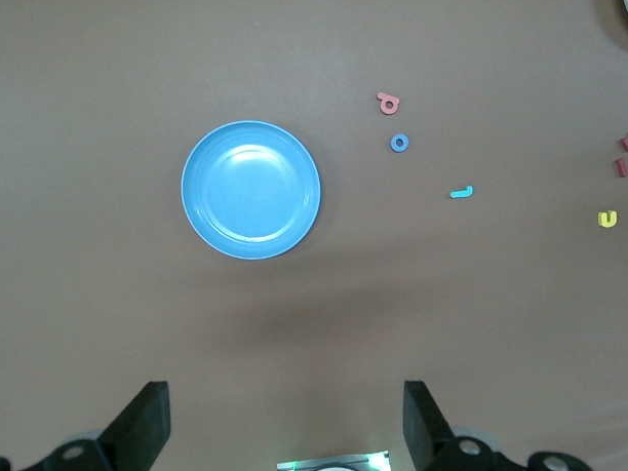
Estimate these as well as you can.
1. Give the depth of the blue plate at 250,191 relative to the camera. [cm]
58.2
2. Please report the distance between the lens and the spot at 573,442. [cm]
67.9
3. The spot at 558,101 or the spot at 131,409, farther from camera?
spot at 558,101
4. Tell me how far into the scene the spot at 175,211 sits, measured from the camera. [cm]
59.3
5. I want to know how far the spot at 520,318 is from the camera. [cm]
63.4
